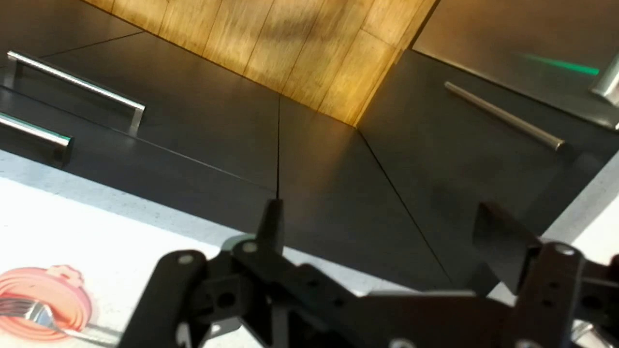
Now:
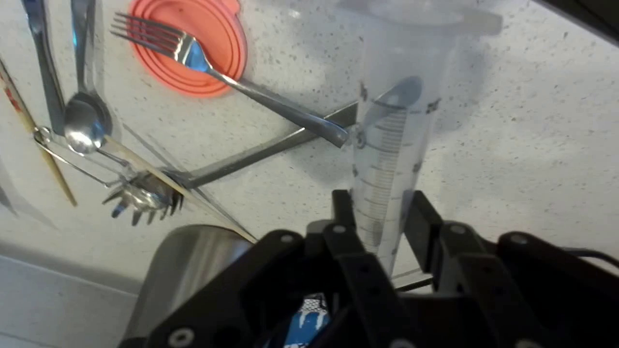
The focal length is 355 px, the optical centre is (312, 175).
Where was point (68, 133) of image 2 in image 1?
out of view
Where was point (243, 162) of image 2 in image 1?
out of view
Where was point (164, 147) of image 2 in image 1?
out of view
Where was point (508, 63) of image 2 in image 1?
hidden
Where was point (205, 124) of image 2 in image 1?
out of view
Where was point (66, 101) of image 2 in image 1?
out of view
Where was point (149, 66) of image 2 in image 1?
[1, 324]
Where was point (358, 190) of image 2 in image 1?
out of view
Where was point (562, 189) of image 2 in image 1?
out of view
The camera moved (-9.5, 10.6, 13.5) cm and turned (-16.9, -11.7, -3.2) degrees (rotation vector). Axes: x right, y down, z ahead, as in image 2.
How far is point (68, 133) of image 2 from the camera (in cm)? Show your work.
Same point in image 1: out of view, so can't triangulate
Depth by eye ≈ 33.4 cm
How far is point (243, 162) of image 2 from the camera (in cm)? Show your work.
Same point in image 1: out of view, so can't triangulate
Depth by eye ≈ 36.6 cm
